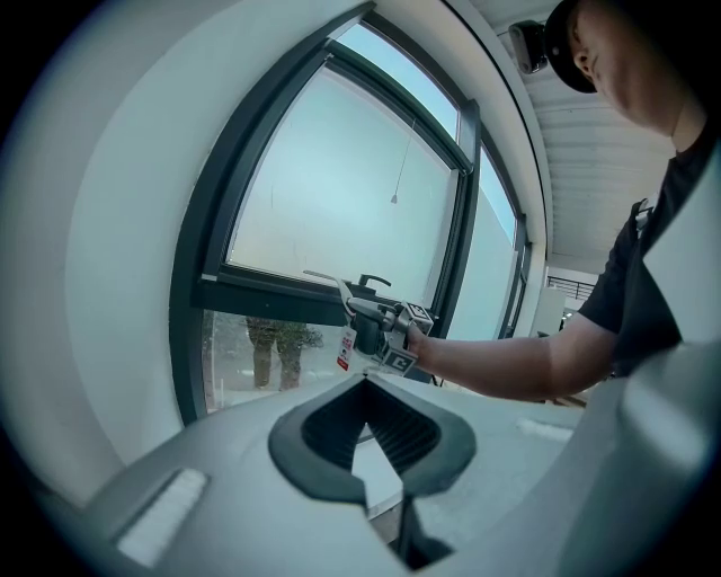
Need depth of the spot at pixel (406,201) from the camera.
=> ~603 mm
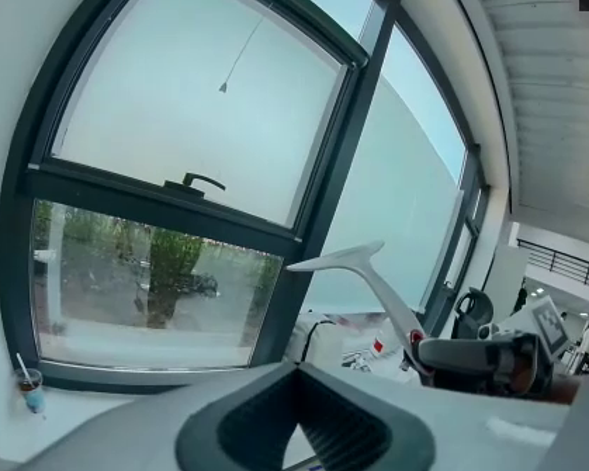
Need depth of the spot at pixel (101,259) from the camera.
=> ~510 mm
